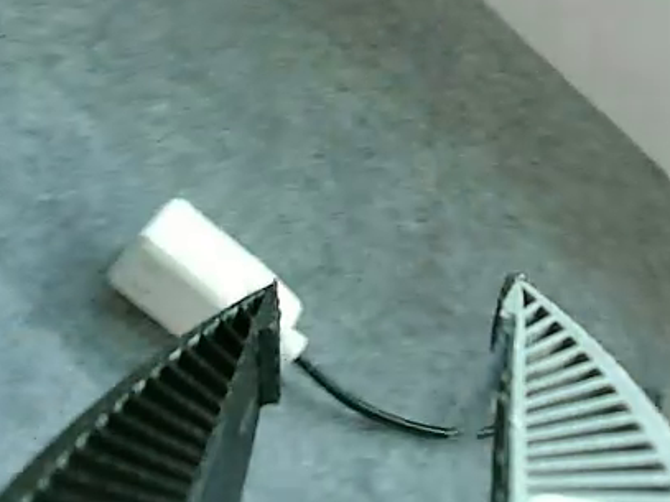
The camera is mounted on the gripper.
Query: What's the range from the camera to point (130, 339) in cm? No need to be exact.
Result: 22
Query: Which lies at a shorter distance from the camera: point (325, 153) or point (570, 484)?
Result: point (570, 484)
Query: Depth estimate for point (318, 430), please. (in cm) No need to be exact.
Result: 24
Query: Now find how far point (130, 339) is from point (318, 430). (in cm) No need to be exact.
Result: 6
Query: Determine whether point (540, 389) is positioned farther from the camera than point (107, 38).
Result: No.
